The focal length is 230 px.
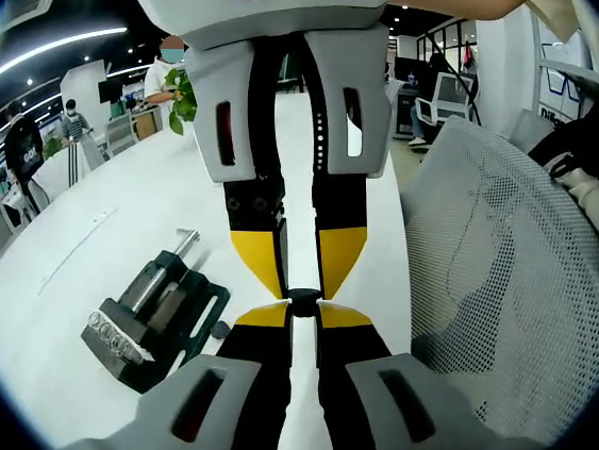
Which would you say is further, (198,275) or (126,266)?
(126,266)

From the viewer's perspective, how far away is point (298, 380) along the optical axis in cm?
15.4

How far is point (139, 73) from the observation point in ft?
11.478

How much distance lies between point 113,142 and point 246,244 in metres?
3.142

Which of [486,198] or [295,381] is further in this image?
[486,198]

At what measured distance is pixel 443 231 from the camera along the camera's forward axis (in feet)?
0.762

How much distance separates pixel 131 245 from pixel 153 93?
4.407ft

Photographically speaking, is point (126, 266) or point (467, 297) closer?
point (467, 297)

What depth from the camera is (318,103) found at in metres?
0.079

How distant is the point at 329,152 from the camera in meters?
0.082

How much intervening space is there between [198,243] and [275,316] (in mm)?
242

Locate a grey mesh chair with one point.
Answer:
(493, 248)

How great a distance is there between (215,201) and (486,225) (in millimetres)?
400

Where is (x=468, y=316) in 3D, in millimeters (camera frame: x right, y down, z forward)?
(163, 93, 159)

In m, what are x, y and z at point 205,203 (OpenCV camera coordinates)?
(-0.167, -0.036, 0.376)

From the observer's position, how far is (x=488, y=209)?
17.3 cm

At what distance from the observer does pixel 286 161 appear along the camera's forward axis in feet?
1.612

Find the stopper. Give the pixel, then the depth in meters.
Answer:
(303, 298), 0.115 meters

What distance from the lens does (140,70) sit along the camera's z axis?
349.6 centimetres
